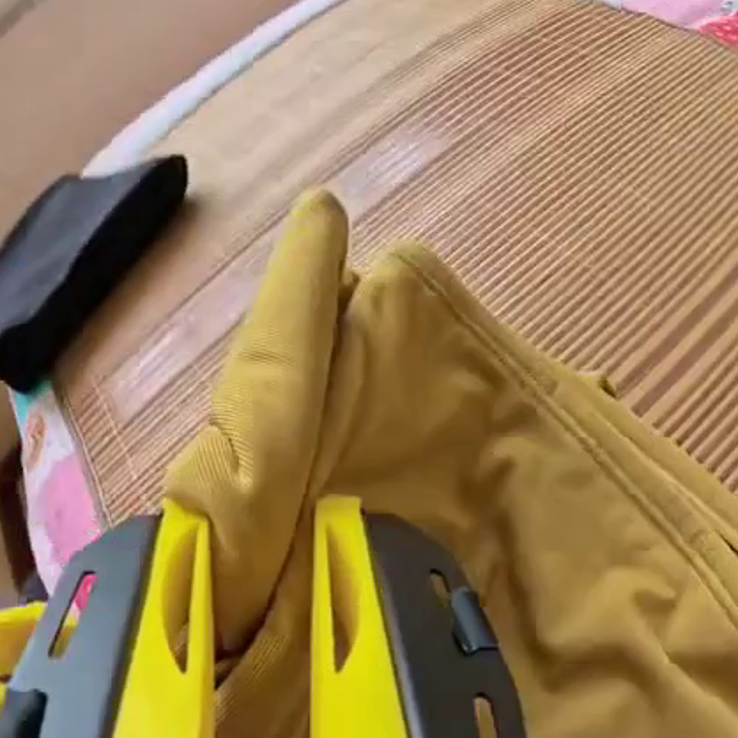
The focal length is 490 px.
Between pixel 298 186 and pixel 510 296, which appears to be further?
pixel 298 186

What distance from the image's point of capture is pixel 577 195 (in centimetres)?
37.4

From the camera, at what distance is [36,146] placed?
990 millimetres

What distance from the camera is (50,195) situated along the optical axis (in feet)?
2.078

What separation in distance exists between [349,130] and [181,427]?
357 mm

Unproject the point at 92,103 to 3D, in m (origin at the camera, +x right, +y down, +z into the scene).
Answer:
(-0.606, -0.684, 1.025)

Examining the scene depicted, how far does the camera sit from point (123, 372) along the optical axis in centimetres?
44.1

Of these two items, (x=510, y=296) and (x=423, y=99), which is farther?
(x=423, y=99)

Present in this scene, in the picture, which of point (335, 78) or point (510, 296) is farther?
point (335, 78)

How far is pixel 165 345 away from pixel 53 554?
21.9cm

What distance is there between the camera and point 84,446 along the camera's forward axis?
411mm

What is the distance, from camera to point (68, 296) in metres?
0.483

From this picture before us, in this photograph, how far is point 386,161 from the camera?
46.7 cm

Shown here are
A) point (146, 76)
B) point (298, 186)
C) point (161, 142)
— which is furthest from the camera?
point (146, 76)

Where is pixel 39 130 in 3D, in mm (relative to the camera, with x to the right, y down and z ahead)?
(-723, -624, 975)

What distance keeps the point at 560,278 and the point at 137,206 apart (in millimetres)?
438

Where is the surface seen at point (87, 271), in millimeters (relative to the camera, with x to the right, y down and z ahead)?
(-300, -123, 495)

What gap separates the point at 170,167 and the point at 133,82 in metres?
0.794

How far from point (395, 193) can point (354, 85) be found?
0.747ft

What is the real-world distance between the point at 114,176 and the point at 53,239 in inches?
4.34

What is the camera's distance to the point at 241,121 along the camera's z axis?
617mm

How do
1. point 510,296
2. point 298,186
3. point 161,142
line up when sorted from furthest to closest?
point 161,142
point 298,186
point 510,296

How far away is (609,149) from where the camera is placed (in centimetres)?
39.6
